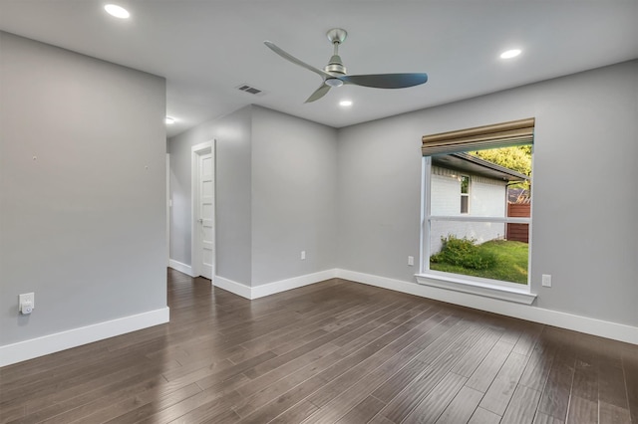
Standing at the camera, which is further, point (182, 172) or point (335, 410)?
point (182, 172)

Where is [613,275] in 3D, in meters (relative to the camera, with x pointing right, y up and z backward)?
(2.76, -0.59, -2.71)

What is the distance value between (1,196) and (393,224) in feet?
13.6

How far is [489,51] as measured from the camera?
2475 mm

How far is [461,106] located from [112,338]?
4.58 metres

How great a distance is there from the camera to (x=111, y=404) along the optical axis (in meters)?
1.79

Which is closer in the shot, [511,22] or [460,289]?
[511,22]

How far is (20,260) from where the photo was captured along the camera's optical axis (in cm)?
229

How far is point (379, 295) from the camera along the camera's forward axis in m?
4.06

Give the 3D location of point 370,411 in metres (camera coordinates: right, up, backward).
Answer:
(0.31, -1.21, -1.75)

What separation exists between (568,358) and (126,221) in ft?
13.4

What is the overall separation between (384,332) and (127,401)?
2120mm

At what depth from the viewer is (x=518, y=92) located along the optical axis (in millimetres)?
3213

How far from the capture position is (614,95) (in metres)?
2.71

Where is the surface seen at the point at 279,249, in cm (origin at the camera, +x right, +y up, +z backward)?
(-57, -54, -417)

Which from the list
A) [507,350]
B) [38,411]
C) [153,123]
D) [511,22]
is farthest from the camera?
[153,123]

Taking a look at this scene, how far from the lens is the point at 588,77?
2830 millimetres

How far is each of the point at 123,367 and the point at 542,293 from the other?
3995mm

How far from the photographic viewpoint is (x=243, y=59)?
2.64 m

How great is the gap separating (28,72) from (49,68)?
15cm

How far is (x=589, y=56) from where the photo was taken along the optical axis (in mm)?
2557

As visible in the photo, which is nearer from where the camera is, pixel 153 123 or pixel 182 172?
pixel 153 123

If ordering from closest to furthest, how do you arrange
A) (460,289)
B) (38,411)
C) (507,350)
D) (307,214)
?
(38,411) < (507,350) < (460,289) < (307,214)
